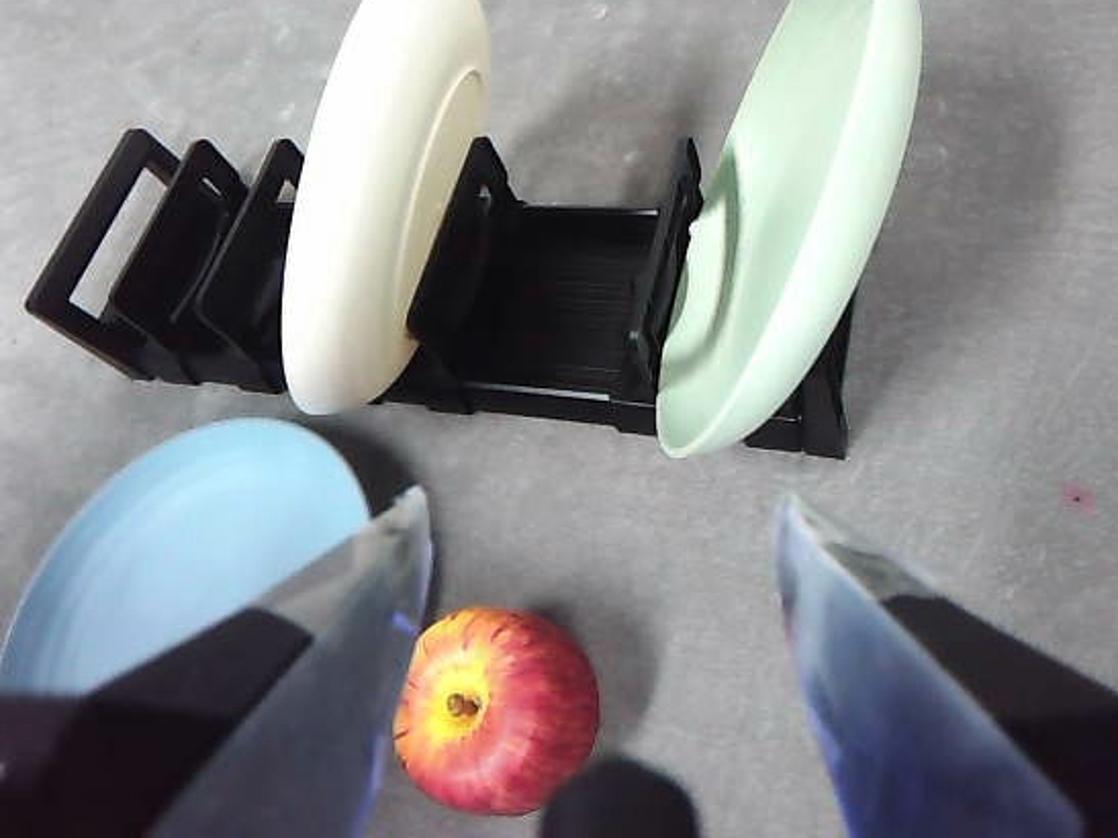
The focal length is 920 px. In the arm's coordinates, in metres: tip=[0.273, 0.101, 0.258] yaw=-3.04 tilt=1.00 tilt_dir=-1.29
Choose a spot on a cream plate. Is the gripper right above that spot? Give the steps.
Cream plate: pixel (385, 174)
Going straight down, the gripper lands at: (778, 796)
Error right in the image ~ -0.098 m
Error up in the image ~ 0.168 m
Image right, in the arm's axes = (cos(yaw), sin(yaw)) = (cos(-3.04), sin(-3.04)) = (-0.995, -0.101)
Image up, in the arm's axes = (-sin(yaw), cos(yaw)) = (0.101, -0.995)
Move = error right * image right + error up * image up = -0.098 * (-0.995, -0.101) + 0.168 * (0.101, -0.995) = (0.114, -0.157) m
New position = tip + move = (0.273, 0.101) + (0.114, -0.157) = (0.387, -0.056) m
Distance to move = sqrt(0.114**2 + (-0.157)**2) = 0.194 m
Lined up (within 0.02 m)? 0.194 >= 0.02, so no
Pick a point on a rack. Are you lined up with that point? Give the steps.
Rack: pixel (548, 297)
Going straight down, the gripper lands at: (778, 796)
Error right in the image ~ -0.091 m
Error up in the image ~ 0.227 m
Image right, in the arm's axes = (cos(yaw), sin(yaw)) = (cos(-3.04), sin(-3.04)) = (-0.995, -0.101)
Image up, in the arm's axes = (-sin(yaw), cos(yaw)) = (0.101, -0.995)
Move = error right * image right + error up * image up = -0.091 * (-0.995, -0.101) + 0.227 * (0.101, -0.995) = (0.113, -0.217) m
New position = tip + move = (0.273, 0.101) + (0.113, -0.217) = (0.386, -0.116) m
Distance to move = sqrt(0.113**2 + (-0.217)**2) = 0.245 m
Lined up (within 0.02 m)? 0.245 >= 0.02, so no
